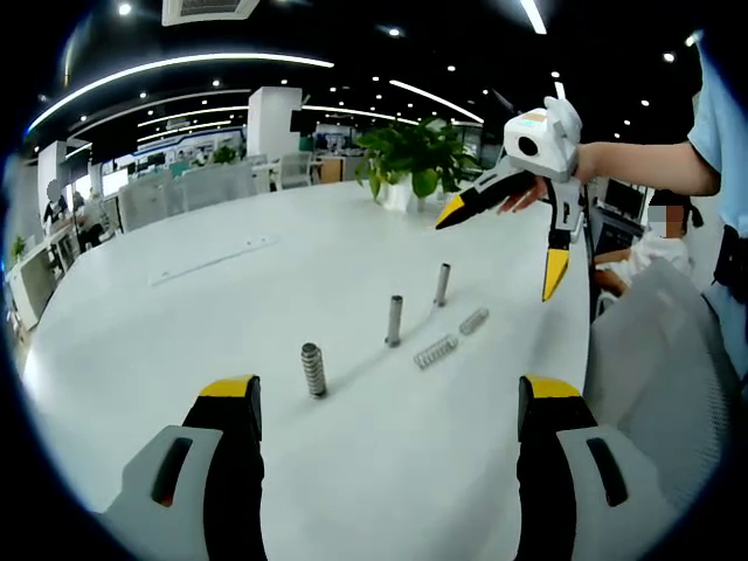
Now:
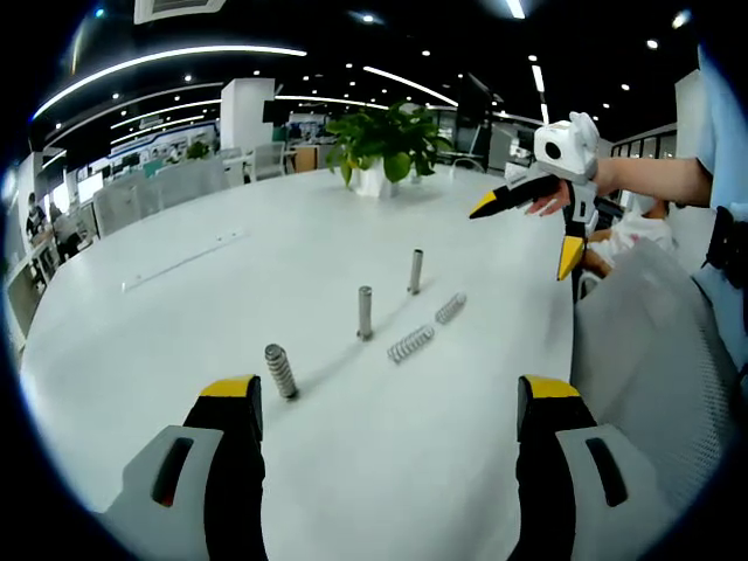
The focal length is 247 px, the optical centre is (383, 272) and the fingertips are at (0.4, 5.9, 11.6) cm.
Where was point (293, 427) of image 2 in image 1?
[316, 425]
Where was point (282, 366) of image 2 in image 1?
[316, 364]
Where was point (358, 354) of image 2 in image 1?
[385, 359]
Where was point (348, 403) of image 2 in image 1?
[373, 404]
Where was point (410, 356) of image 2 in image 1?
[435, 363]
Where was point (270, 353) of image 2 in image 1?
[307, 351]
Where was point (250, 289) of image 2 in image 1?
[280, 292]
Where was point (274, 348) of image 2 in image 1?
[310, 347]
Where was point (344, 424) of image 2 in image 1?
[367, 423]
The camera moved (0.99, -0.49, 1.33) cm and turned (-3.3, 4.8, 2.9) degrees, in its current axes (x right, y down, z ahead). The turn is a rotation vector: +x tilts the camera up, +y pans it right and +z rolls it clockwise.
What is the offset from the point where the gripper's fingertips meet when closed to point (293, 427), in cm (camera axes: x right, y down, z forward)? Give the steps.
Same point in image 1: (316, 425)
Lens distortion: too large to triangulate
Depth ≈ 15.4 cm
Right of the camera ≈ -6.9 cm
Down from the camera ≈ 11.9 cm
Offset = (right, down, depth) - fingertips = (-6.9, 11.9, 15.4) - (0.4, 5.9, 11.6) = (-7.3, 6.0, 3.8) cm
Between the fingers? no
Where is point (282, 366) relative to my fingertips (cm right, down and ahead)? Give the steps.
Same point in image 1: (316, 364)
Lens distortion: too large to triangulate
Depth ≈ 15.4 cm
Right of the camera ≈ -7.1 cm
Down from the camera ≈ 6.6 cm
Offset = (right, down, depth) - fingertips = (-7.1, 6.6, 15.4) - (0.4, 5.9, 11.6) = (-7.5, 0.7, 3.8) cm
Between the fingers? no
